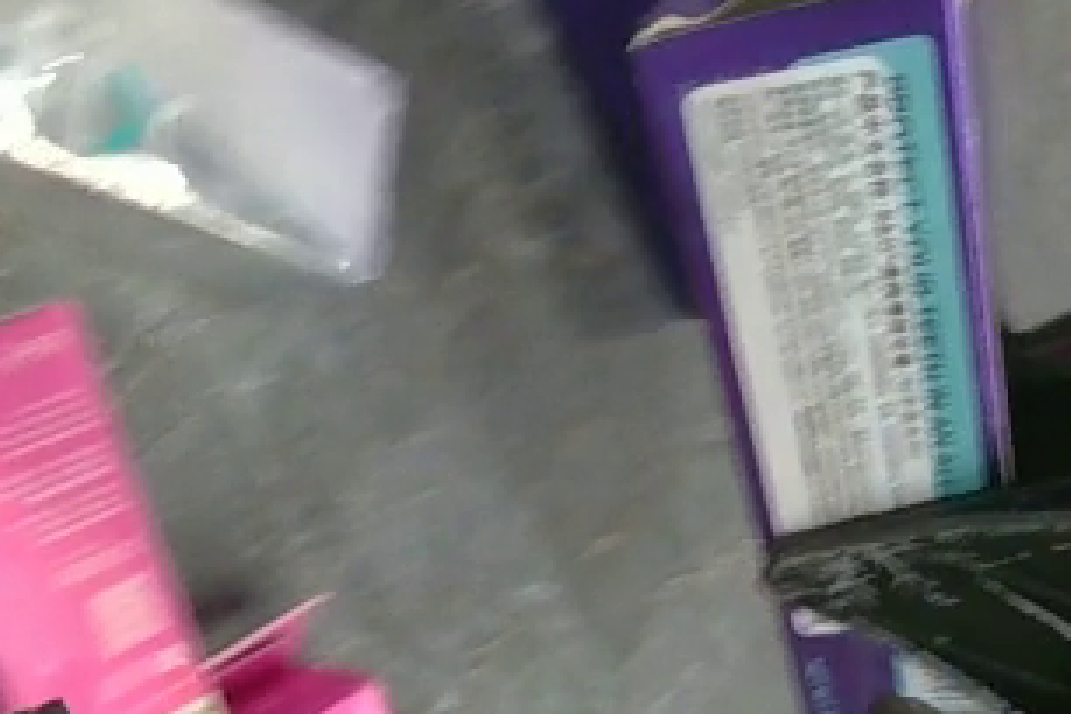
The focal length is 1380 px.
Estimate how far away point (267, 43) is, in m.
0.26
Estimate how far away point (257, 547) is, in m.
0.30
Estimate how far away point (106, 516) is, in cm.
23.8
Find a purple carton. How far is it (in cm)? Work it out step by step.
Location: (799, 47)
Edges: (662, 181), (976, 163)
Span in pixels = √((976 - 662)² + (181 - 163)²) = 315 px
Physical span ≈ 4.8 cm
Depth = focal length × physical span / span in pixels = 1380 × 4.8 / 315 = 21.0 cm
